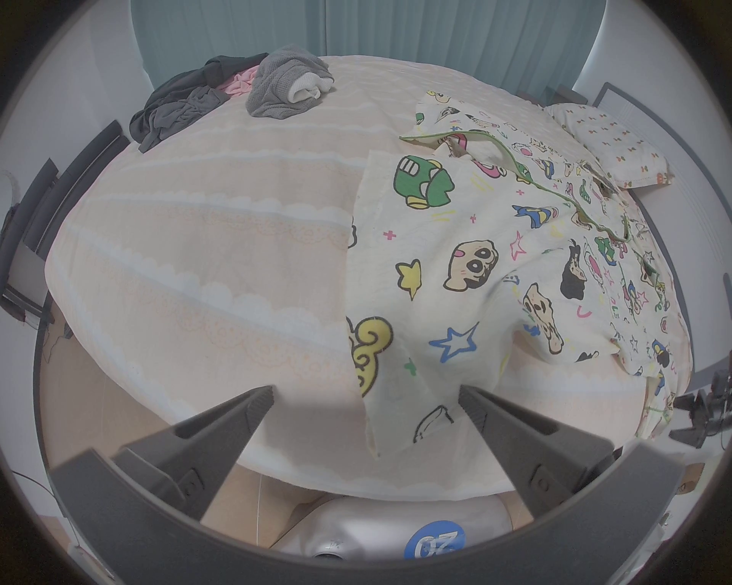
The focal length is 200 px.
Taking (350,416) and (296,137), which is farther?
(296,137)

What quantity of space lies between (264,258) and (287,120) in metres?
0.245

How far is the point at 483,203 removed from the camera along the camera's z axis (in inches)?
5.59

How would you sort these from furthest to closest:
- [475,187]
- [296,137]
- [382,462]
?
[296,137]
[475,187]
[382,462]

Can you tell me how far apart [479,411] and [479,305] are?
0.195 ft

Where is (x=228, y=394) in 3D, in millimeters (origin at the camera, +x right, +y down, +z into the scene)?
(-73, 54, 86)

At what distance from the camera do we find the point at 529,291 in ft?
0.367

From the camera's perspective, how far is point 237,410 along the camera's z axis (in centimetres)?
6.1

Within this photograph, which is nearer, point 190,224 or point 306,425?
point 306,425

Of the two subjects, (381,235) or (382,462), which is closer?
(382,462)

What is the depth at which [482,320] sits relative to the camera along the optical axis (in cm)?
10.1

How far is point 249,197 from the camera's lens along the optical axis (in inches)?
5.54

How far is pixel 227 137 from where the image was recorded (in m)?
0.195

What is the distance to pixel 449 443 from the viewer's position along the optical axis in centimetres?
8.3

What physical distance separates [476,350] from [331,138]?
0.240 m

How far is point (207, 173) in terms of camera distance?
158mm

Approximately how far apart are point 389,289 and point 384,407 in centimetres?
6.0

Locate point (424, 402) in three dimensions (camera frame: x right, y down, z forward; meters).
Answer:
(0.029, 0.054, 0.087)

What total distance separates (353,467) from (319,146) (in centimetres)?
26.3

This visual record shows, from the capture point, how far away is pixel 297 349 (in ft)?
0.321

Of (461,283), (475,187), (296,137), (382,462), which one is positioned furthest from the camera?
(296,137)

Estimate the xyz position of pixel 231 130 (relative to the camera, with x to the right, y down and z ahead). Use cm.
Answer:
(-19.7, -23.9, 20.4)

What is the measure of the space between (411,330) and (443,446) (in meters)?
0.065
